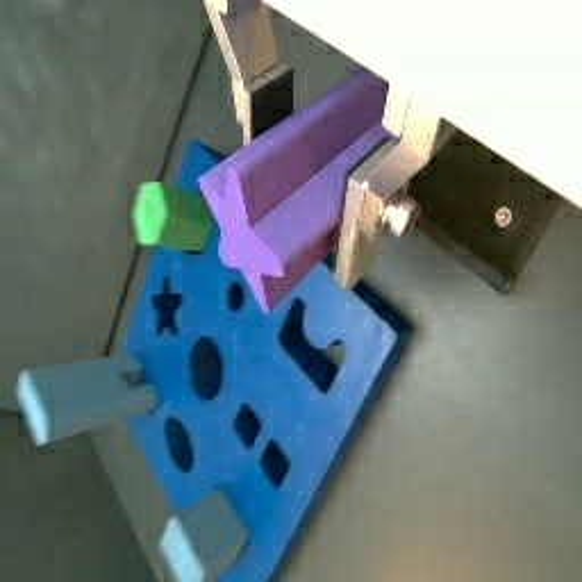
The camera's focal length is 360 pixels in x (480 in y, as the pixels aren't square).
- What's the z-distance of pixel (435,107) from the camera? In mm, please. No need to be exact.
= 73
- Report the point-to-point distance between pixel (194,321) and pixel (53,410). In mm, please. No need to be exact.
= 121
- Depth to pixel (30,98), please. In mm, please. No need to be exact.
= 367
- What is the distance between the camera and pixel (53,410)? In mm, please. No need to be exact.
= 276
